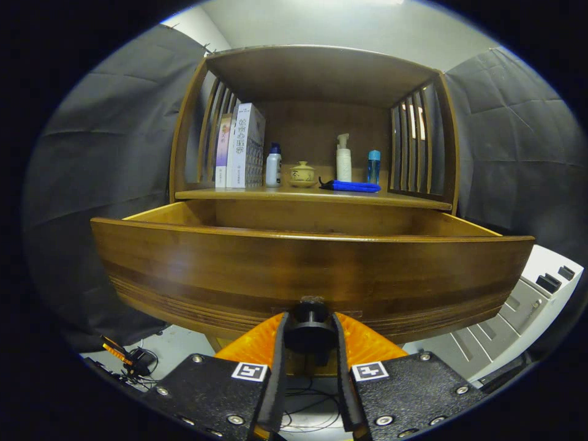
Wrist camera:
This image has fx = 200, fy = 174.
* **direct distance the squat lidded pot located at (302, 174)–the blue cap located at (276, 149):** 0.11 meters
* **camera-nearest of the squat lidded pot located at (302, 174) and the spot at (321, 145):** the squat lidded pot located at (302, 174)
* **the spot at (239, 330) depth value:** 0.16 meters
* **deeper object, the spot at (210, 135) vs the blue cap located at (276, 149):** the blue cap located at (276, 149)
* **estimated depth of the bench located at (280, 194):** 0.32 meters
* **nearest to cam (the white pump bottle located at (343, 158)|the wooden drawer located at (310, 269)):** the wooden drawer
